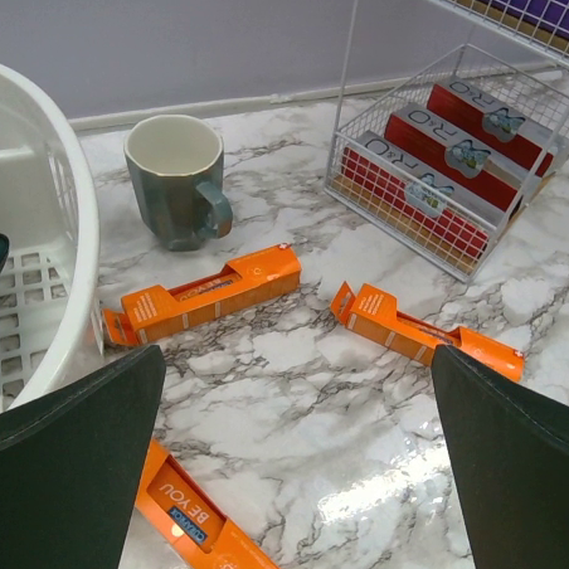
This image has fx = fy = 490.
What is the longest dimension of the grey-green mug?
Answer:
12.6 cm
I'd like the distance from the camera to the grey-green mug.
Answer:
45.0 cm
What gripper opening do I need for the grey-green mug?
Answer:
7.5 cm
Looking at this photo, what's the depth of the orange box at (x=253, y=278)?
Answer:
44.7 cm
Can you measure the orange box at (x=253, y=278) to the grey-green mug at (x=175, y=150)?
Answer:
13.8 cm
